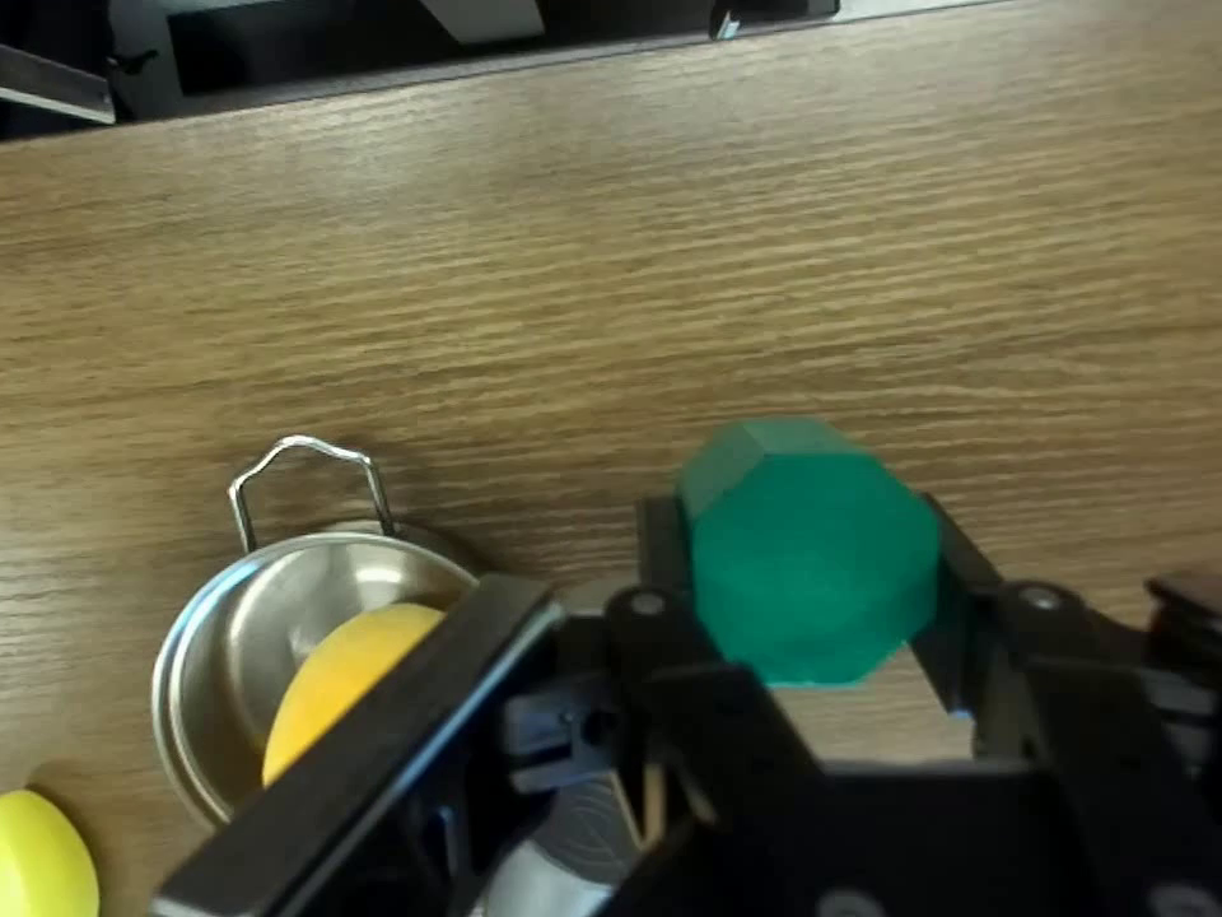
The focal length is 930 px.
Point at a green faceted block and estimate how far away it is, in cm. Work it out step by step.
Pixel: (824, 572)
Endpoints: (689, 557), (938, 547)
Apparent span = sqrt((938 - 689)^2 + (557 - 547)^2) = 249 px
Real span: about 3.9 cm
Depth = focal length * real span / apparent span = 930 * 3.9 / 249 = 14.6 cm
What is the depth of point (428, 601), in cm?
25.4
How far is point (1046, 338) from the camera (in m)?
0.250
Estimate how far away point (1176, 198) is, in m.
0.242
